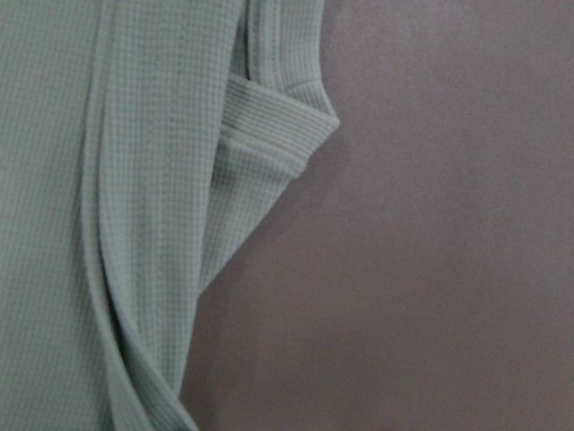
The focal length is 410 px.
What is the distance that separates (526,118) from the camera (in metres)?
0.17

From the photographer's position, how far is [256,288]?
0.15m

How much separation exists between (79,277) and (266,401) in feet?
0.27

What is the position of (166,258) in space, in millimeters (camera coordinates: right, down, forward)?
(-41, 15, 140)

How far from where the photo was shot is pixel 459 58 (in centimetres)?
16.3

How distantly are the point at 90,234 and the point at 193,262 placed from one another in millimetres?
35

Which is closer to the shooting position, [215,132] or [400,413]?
[215,132]

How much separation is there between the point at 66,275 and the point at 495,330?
16.6 centimetres

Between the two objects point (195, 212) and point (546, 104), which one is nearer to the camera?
point (195, 212)

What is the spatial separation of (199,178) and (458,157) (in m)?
0.10

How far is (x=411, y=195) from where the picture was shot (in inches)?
6.38

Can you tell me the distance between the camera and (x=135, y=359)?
0.443 ft

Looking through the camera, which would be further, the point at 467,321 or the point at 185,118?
the point at 467,321

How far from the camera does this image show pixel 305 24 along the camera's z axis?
0.496ft

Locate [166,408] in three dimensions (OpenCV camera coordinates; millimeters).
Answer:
(-40, 63, 136)

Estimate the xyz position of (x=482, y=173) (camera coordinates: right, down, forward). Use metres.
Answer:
(0.078, -0.016, 0.167)

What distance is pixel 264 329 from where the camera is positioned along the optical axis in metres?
0.15

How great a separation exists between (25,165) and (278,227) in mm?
87

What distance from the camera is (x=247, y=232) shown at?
0.15 metres

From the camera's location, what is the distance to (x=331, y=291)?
0.16 meters

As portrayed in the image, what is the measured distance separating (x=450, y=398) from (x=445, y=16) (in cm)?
15.3
